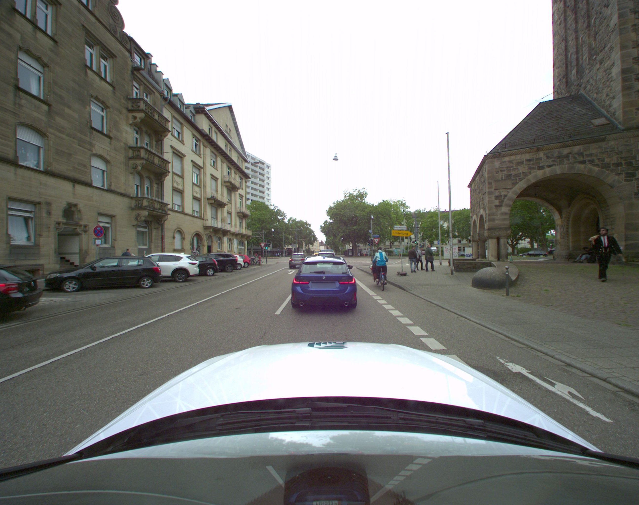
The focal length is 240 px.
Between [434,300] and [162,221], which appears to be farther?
[162,221]

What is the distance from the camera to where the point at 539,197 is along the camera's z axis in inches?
688

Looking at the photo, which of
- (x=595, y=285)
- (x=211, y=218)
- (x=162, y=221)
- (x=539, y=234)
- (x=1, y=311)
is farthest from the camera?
(x=539, y=234)

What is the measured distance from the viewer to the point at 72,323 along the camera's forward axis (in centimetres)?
575

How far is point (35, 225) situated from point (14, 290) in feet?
31.9

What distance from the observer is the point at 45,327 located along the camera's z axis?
5.51 meters

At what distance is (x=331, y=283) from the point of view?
5977 mm

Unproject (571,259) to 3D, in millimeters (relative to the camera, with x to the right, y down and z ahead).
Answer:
(16300, 558, 15762)

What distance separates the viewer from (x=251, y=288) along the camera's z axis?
10.6 m

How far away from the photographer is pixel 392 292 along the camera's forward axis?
364 inches

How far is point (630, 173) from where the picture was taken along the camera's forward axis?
37.3 ft

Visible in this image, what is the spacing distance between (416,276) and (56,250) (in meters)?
19.6

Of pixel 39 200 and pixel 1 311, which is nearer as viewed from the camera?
pixel 1 311

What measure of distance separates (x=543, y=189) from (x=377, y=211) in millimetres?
52272

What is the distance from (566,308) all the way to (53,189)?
2181cm

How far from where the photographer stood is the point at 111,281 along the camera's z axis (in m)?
10.6

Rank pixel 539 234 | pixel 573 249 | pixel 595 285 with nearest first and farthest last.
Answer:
1. pixel 595 285
2. pixel 573 249
3. pixel 539 234

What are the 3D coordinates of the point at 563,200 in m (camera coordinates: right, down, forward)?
(16.18, -3.35, 16.15)

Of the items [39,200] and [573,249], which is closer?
[39,200]

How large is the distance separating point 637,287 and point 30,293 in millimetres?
16736

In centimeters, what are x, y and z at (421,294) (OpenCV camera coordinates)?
(347, 153, 848)

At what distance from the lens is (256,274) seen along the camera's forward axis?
1876 centimetres

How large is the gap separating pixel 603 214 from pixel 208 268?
24094mm
